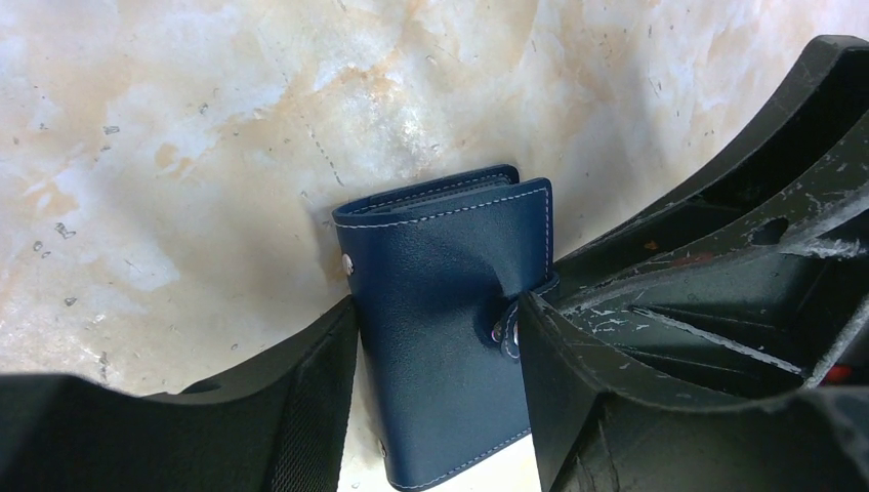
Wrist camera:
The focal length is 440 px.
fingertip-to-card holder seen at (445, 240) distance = 2.4 cm.
